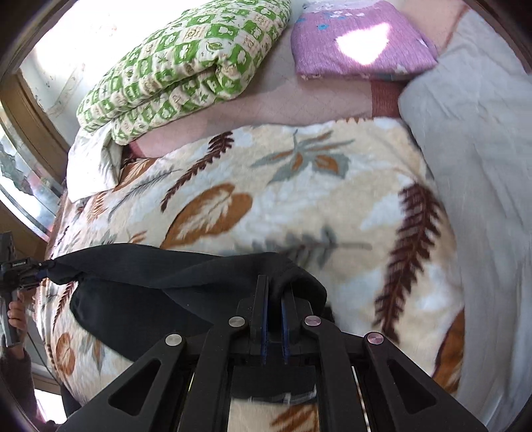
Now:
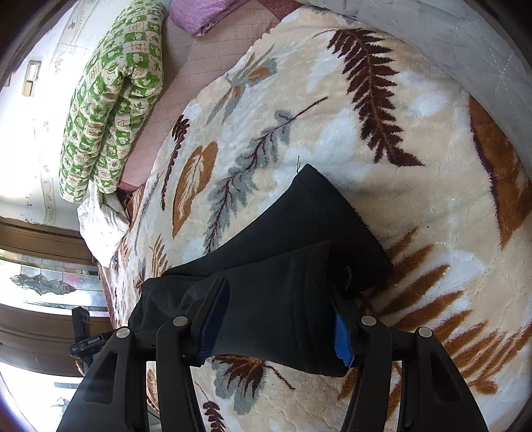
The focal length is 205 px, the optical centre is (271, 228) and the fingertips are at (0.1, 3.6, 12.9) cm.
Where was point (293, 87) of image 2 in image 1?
[350, 211]
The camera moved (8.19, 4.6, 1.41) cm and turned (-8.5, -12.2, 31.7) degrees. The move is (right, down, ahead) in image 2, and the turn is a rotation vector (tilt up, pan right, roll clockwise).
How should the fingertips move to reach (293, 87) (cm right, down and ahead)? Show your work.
Same point in image 1: (350, 211)
Lens distortion: large, but it has little effect on this depth
With the camera's turn undone = (350, 211) rotated by (8.5, 12.2, -31.7) degrees = (374, 119)
Shift in x = 374 − 293 = 81 px
Pixels from centre = 374 − 271 = 103 px
Depth = (focal length × move right − pixels from centre × move ahead) / shift = (205 × 8.19 − 103 × 1.41) / 81 = (1678.95 − 145.23) / 81 = 1533.72 / 81 = 18.9 cm
Right of the camera ≈ 2.5 cm
Down from the camera ≈ -15.8 cm
From the fingertips = (right, down, depth) − fingertips = (2.5, -15.8, 18.9) − (0.1, 3.6, 12.9) = (2.4, -19.4, 6.0) cm
Between the fingers? no
